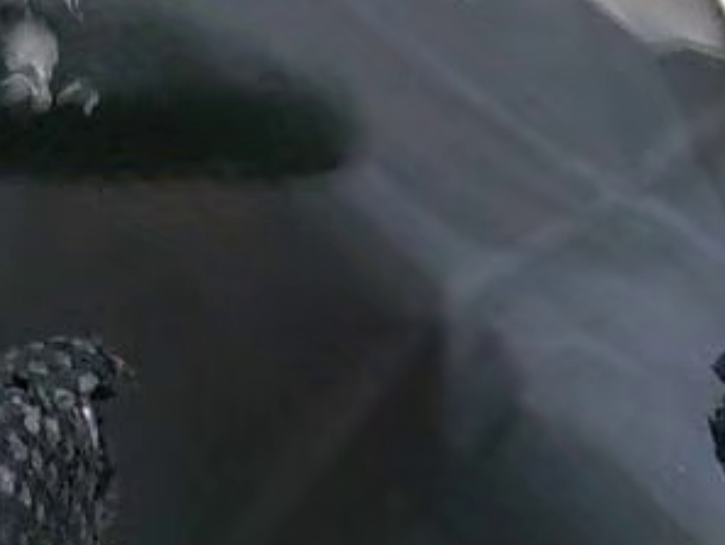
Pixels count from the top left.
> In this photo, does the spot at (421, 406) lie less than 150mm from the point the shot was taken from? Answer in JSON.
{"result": false}
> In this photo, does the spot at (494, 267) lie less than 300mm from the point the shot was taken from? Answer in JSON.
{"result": true}
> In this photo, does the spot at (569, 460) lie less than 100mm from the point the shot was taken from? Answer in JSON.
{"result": false}
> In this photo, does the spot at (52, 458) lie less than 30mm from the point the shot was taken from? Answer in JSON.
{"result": false}
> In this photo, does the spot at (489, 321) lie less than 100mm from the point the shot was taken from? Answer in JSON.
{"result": false}
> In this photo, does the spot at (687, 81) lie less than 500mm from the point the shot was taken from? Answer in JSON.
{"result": true}
